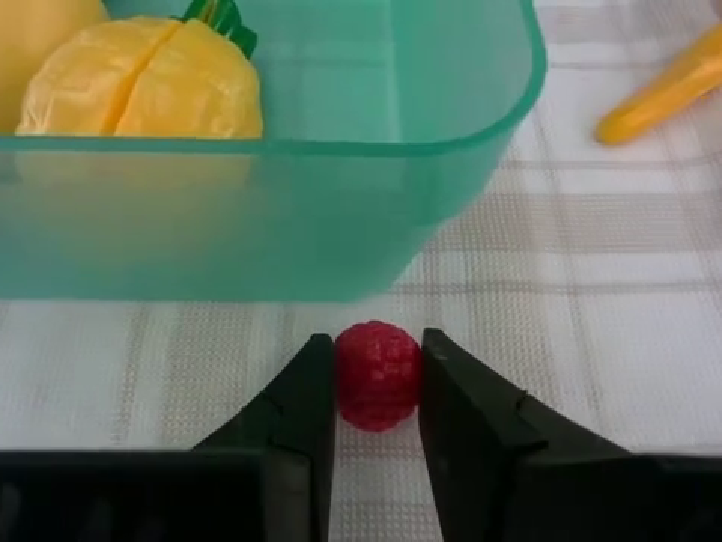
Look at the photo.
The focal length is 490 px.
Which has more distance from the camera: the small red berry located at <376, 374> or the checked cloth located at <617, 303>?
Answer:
The farther one is the checked cloth.
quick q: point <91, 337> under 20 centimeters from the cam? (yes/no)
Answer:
yes
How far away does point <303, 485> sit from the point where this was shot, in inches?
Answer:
Its depth is about 2.2 inches.
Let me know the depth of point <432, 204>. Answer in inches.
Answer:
Approximately 3.0 inches.
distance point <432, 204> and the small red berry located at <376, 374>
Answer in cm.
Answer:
3.7 centimeters
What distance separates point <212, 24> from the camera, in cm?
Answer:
Estimated at 11.9 centimeters.
